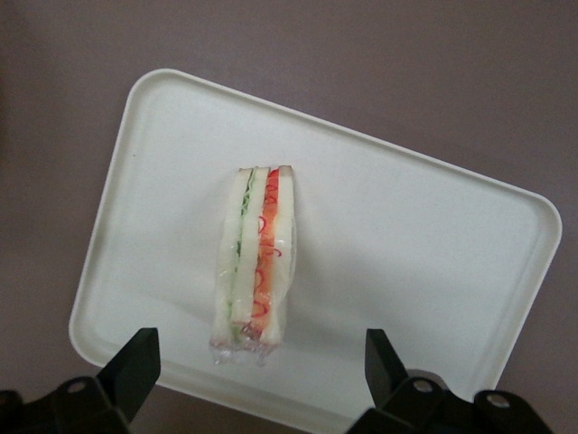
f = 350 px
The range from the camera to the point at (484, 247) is 0.306 m.
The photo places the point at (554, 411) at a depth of 0.324 m.
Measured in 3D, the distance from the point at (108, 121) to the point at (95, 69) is 0.044 m.
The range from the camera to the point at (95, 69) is 0.293 m.
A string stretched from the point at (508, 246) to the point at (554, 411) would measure 0.164 m.
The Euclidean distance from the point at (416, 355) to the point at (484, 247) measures 0.115 m.
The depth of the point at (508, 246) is 0.305 m.
